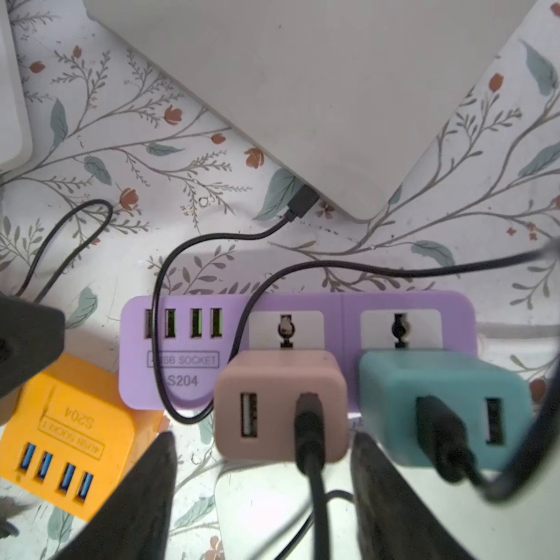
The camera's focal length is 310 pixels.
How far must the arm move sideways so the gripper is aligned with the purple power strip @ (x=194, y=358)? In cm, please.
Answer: 3.3 to the left
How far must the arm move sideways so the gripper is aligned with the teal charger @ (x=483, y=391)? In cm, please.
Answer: 6.5 to the right
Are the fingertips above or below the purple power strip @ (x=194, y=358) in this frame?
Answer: below
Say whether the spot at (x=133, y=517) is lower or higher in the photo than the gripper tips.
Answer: lower
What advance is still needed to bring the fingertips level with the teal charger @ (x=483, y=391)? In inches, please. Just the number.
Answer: 0.3
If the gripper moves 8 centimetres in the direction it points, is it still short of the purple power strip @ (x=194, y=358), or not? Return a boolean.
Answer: false
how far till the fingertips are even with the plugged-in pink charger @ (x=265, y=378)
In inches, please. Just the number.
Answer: 0.6
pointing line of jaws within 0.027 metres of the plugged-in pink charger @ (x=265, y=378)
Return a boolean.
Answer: true
